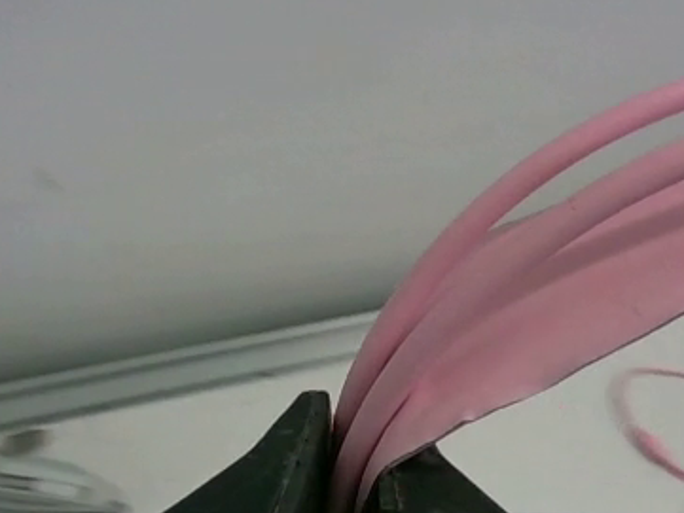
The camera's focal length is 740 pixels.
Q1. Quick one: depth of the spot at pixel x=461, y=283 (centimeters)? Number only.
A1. 11.3

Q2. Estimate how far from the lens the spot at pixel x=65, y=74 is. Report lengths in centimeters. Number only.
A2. 47.7

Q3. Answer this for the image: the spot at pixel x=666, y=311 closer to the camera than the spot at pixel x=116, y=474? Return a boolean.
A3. true

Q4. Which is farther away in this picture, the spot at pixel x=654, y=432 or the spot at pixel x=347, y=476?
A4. spot at pixel x=654, y=432

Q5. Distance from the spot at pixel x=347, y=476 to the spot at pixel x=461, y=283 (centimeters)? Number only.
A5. 3.4

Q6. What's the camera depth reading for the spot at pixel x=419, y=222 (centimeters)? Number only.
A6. 67.7

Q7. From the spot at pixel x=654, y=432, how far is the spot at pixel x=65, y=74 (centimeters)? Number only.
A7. 56.7

